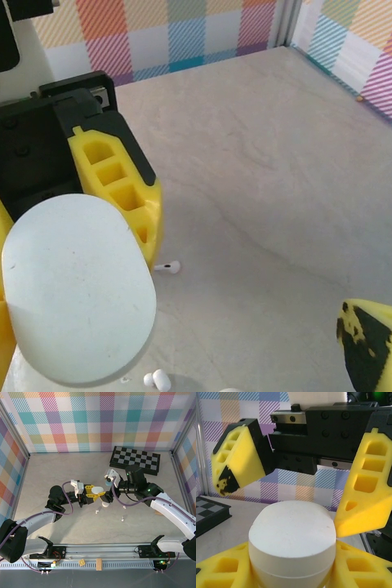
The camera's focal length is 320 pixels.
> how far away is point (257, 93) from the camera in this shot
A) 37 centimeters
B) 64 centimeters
B) 64 centimeters
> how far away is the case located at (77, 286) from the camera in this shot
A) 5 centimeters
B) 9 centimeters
B) 9 centimeters
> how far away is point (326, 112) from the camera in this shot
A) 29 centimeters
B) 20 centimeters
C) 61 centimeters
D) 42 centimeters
C) 61 centimeters
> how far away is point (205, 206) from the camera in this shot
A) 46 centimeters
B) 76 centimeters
A) 46 centimeters
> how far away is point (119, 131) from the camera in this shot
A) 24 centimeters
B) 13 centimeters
B) 13 centimeters
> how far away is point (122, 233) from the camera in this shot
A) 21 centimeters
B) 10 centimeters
B) 10 centimeters
